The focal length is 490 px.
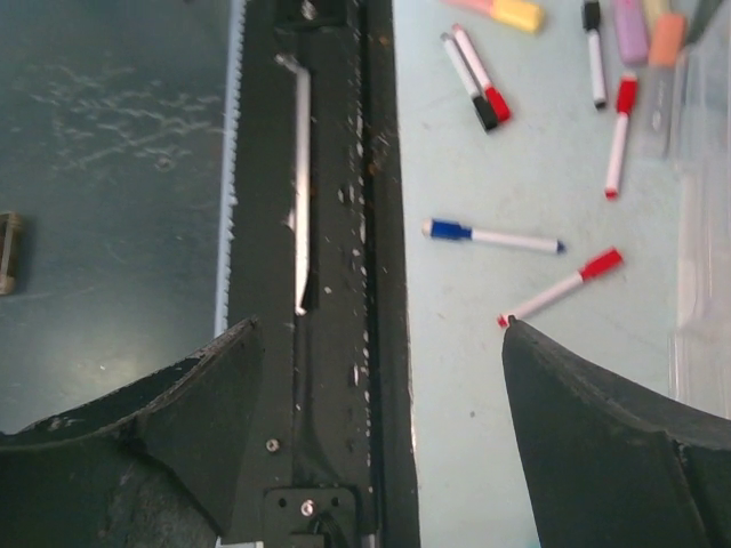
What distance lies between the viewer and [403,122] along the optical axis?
43.7cm

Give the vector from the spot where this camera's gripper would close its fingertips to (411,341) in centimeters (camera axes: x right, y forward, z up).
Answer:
(3.1, 23.6, -3.6)

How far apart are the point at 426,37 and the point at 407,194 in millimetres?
159

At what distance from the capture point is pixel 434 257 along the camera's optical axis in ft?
1.311

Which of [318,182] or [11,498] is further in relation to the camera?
[318,182]

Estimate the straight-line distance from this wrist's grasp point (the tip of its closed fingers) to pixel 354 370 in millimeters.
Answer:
245

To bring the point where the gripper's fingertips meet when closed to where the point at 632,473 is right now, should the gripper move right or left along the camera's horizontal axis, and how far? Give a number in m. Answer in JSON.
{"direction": "right", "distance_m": 0.034}

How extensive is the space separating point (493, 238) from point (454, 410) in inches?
5.41

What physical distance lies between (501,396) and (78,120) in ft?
1.575

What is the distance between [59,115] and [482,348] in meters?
0.473

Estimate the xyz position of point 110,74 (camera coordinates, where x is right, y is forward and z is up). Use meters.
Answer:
(-0.259, 0.509, 0.203)

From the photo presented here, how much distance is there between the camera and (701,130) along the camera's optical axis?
1.257 feet

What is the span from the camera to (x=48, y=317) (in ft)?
1.476

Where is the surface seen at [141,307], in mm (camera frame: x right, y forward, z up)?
(-194, 435, -29)

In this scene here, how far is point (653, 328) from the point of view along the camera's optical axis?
0.354 metres

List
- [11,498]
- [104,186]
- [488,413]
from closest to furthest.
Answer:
[11,498] → [488,413] → [104,186]

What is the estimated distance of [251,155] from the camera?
452 mm

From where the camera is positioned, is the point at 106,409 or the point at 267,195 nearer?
the point at 106,409

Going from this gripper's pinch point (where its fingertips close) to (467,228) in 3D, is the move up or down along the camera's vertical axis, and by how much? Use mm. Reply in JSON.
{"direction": "up", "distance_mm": 53}

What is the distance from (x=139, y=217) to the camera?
1.504ft

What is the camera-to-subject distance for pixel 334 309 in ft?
1.319

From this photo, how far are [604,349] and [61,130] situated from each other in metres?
0.542

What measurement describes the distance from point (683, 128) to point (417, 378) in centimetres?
29.6

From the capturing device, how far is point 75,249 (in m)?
0.463

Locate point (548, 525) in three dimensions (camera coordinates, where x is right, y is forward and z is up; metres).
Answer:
(0.041, 0.106, -0.056)

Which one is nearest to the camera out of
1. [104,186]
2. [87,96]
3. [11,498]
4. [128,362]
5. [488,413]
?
[11,498]

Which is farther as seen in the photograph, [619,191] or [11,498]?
[619,191]
